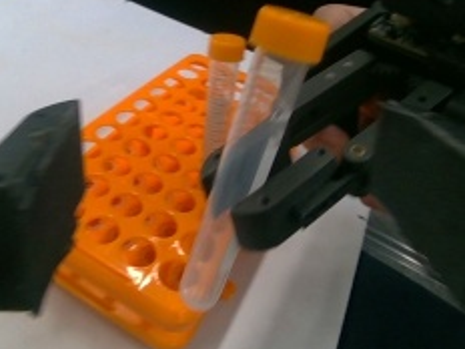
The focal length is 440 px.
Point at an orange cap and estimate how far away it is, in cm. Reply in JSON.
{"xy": [291, 35], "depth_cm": 11.7}
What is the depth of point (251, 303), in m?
0.261
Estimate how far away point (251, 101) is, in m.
0.130
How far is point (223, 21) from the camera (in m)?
1.191
